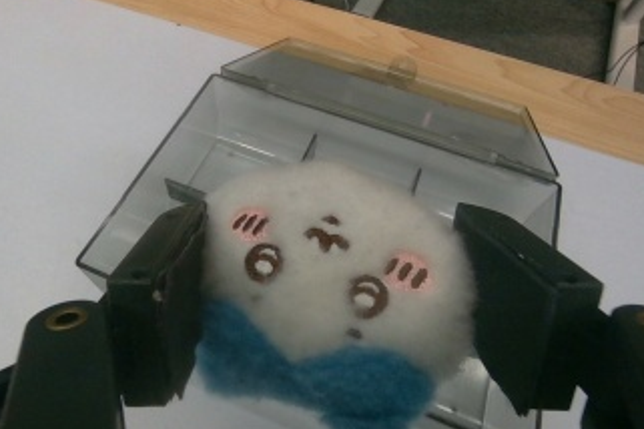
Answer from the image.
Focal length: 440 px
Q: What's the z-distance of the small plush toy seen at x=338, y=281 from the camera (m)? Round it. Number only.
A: 0.07
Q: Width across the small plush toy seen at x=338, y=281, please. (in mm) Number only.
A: 47
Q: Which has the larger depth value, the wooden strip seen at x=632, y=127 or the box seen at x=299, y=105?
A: wooden strip
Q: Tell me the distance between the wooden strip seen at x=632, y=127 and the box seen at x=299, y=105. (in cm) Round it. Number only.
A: 26
